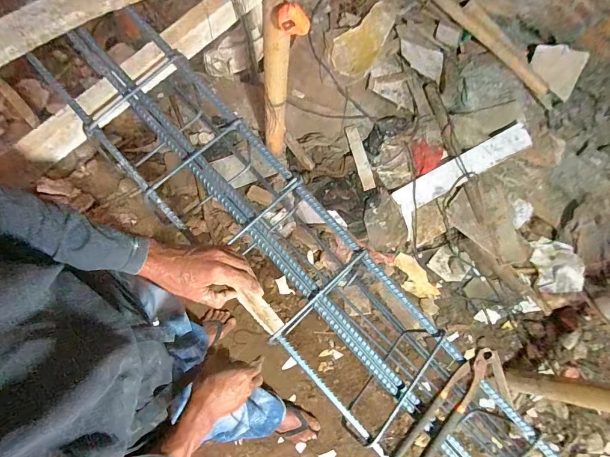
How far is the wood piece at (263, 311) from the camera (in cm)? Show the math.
Opposite edges: (239, 291), (277, 333)
True size ≈ 8.5 cm
Apparent size = √((277 - 239)² + (333 - 291)²) = 57 px
Focal length ≈ 340 px
Distance from the camera = focal length × true size / apparent size = 340 × 8.5 / 57 = 50.7 cm
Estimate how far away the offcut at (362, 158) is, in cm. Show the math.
Opposite edges: (350, 125), (370, 190)
True size ≈ 26.9 cm
Apparent size = √((370 - 350)² + (190 - 125)²) = 68 px
Distance from the camera = focal length × true size / apparent size = 340 × 26.9 / 68 = 134.5 cm
